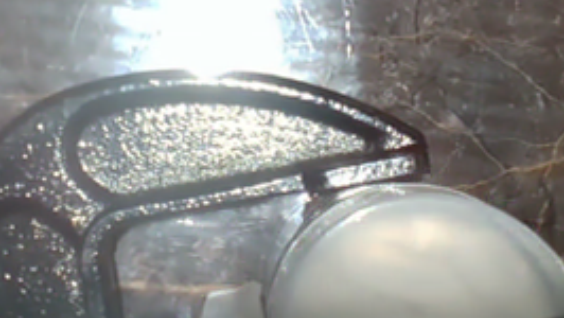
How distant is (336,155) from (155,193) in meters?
0.052

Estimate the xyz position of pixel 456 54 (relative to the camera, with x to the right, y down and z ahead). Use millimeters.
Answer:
(53, -32, 293)

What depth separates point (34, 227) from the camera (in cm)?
27.3

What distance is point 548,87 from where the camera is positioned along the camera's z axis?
0.965 ft

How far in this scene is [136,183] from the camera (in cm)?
27.2

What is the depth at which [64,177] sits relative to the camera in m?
0.271

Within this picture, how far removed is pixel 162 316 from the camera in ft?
0.944

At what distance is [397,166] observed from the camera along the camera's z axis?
10.64 inches

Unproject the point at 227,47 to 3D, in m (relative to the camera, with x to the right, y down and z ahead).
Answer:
(-0.016, -0.034, 0.290)

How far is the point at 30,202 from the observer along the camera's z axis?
0.271 metres

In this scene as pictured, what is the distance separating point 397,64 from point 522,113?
4.1 cm

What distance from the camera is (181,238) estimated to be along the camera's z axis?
288 millimetres

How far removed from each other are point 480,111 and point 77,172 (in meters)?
0.122

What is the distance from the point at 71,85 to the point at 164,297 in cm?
6.9

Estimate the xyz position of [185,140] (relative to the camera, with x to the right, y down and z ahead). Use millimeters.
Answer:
(-27, -5, 272)

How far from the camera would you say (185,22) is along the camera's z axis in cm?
28.9
